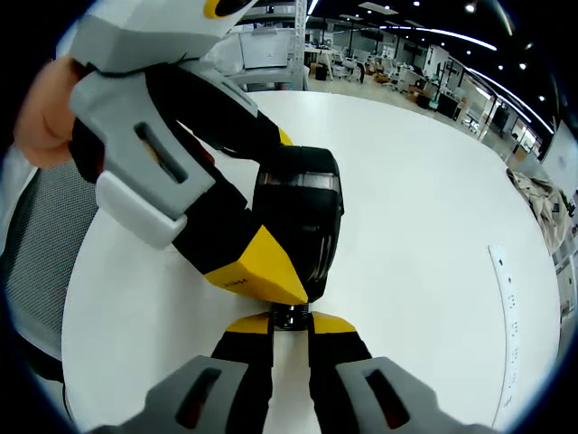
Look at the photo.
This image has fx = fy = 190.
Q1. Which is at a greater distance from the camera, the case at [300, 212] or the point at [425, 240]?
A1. The point at [425, 240] is further.

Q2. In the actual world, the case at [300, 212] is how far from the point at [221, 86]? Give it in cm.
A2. ~9.3 centimetres

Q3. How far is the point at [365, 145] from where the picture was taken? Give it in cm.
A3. 25.9 centimetres from the camera.

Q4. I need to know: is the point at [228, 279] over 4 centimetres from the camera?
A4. yes

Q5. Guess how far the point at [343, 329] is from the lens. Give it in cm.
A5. The depth is 8.1 centimetres.

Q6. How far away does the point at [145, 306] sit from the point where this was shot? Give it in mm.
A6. About 119 millimetres.

